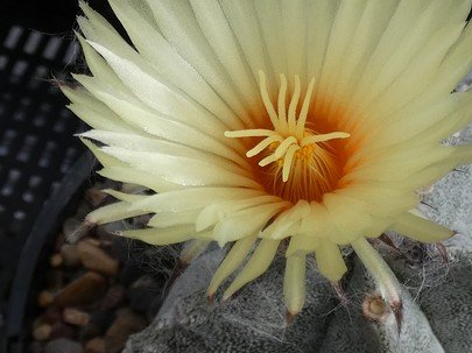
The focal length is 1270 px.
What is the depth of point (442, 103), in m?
0.168
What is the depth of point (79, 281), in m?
0.273
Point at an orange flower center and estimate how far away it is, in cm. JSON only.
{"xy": [294, 147], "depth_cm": 18.4}
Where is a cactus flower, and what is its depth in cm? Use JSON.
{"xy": [284, 90], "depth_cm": 18.9}
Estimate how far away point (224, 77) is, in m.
0.194
